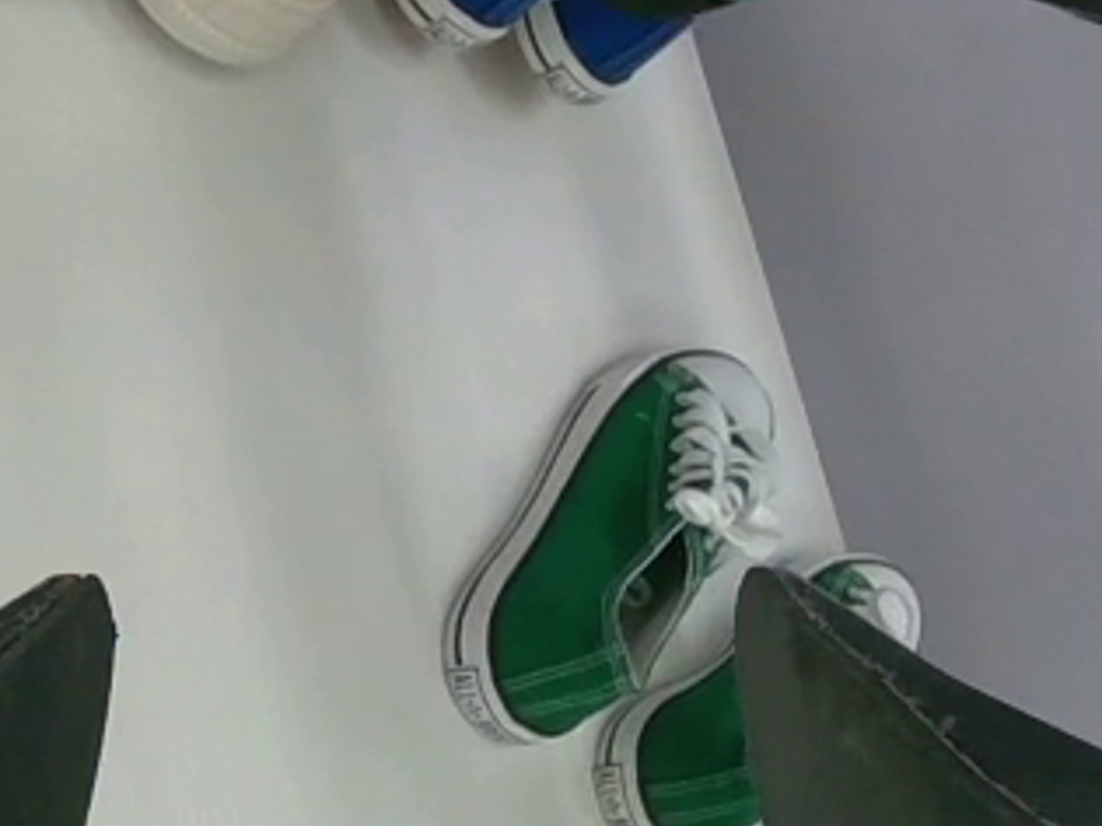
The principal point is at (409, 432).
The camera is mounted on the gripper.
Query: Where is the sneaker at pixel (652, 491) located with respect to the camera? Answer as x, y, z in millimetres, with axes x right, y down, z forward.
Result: [101, 24, 572]
